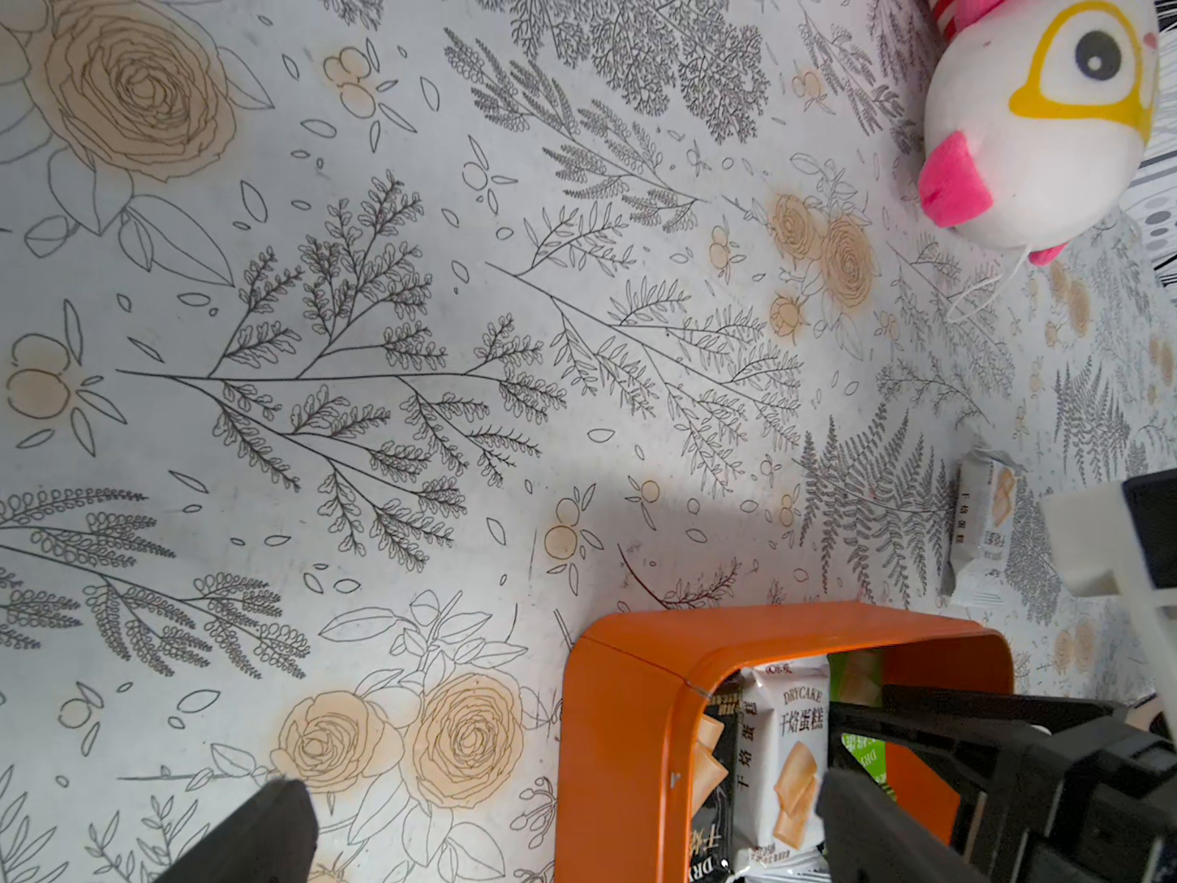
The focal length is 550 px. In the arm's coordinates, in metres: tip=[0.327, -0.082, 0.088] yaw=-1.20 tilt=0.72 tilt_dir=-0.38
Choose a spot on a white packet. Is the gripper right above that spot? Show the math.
White packet: at (780, 762)
Where the gripper would land: (419, 679)
Gap right in the image ≈ 0.115 m
Gap up in the image ≈ -0.034 m
Image right, in the arm's axes = (cos(yaw), sin(yaw)) = (cos(-1.20), sin(-1.20)) = (0.362, -0.932)
Image up, in the arm's axes = (-sin(yaw), cos(yaw)) = (0.932, 0.362)
Move = gap right × image right + gap up × image up = 0.115 × (0.362, -0.932) + (-0.034) × (0.932, 0.362) = (0.010, -0.119) m
Goal = tip + move = (0.327, -0.082) + (0.010, -0.119) = (0.337, -0.201) m
Length of the move = √(0.010² + (-0.119)²) = 0.119 m
Lined up (within 0.02 m)? 0.119 ≥ 0.02, so no
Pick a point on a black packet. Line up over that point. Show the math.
Black packet: at (715, 816)
Where the gripper would land: (419, 679)
Gap right in the image ≈ 0.087 m
Gap up in the image ≈ -0.046 m
Image right, in the arm's axes = (cos(yaw), sin(yaw)) = (cos(-1.20), sin(-1.20)) = (0.362, -0.932)
Image up, in the arm's axes = (-sin(yaw), cos(yaw)) = (0.932, 0.362)
Move = gap right × image right + gap up × image up = 0.087 × (0.362, -0.932) + (-0.046) × (0.932, 0.362) = (-0.011, -0.098) m
Goal = tip + move = (0.327, -0.082) + (-0.011, -0.098) = (0.316, -0.180) m
Length of the move = √((-0.011)² + (-0.098)²) = 0.099 m
Lined up to begin with (within 0.02 m)? 0.099 ≥ 0.02, so no
